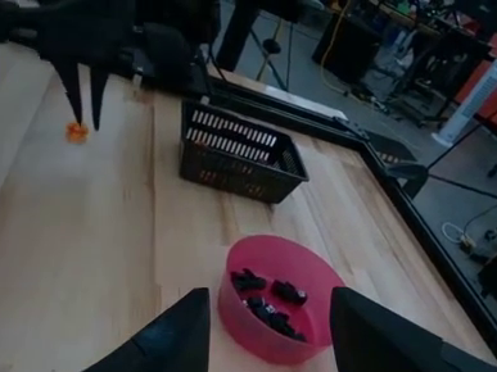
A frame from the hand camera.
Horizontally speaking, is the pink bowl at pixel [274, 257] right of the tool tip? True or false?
True
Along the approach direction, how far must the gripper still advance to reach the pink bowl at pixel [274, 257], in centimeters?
26.9 centimeters
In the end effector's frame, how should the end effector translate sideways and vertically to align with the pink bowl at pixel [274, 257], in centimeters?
3.1 centimeters right / 10.7 centimeters down
